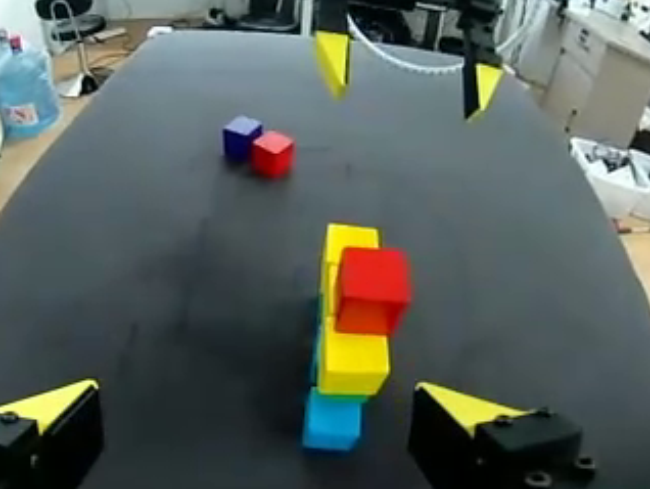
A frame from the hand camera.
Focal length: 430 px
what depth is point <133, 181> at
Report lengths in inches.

~15.7 inches

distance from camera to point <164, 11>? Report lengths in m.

~2.892 meters

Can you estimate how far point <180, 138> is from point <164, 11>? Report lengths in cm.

~317.5 centimeters

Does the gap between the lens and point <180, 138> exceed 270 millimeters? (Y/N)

Y

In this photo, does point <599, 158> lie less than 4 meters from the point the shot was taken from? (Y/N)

Y

